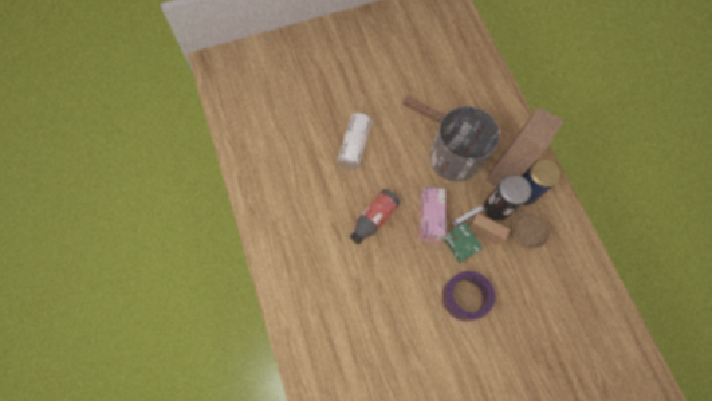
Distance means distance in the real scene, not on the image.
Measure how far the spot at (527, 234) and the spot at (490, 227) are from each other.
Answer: 11.3 centimetres
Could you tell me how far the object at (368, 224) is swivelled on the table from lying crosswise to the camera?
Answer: 51 degrees
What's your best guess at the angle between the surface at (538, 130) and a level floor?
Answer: 0 degrees
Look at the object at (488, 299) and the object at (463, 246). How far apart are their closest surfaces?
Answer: 2.6 centimetres
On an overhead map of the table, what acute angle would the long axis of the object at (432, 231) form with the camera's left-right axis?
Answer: 87 degrees
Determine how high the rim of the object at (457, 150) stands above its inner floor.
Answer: 12.2 centimetres
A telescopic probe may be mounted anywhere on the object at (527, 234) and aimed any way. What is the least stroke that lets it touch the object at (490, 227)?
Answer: 1.5 centimetres
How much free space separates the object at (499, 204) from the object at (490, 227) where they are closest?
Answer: 2.6 centimetres
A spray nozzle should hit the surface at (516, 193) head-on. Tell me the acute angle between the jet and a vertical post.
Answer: 2 degrees
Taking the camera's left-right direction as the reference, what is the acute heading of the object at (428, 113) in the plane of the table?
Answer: 30 degrees
